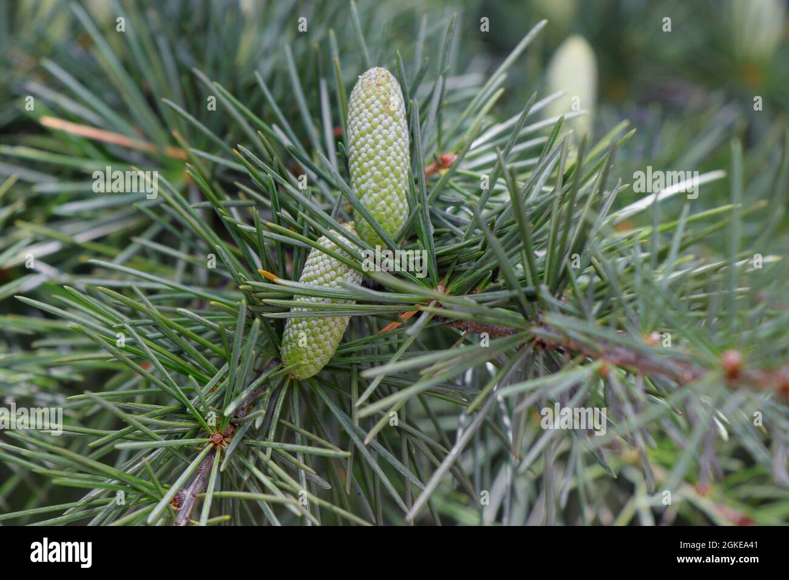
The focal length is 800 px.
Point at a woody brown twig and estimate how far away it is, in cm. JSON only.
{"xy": [207, 462], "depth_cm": 17.3}
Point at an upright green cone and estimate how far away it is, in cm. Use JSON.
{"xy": [378, 152], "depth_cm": 17.5}
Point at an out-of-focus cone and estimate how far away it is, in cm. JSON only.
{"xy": [573, 83], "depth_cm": 28.1}
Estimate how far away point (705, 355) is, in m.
0.14
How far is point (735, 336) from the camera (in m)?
0.14
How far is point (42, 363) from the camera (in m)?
0.22
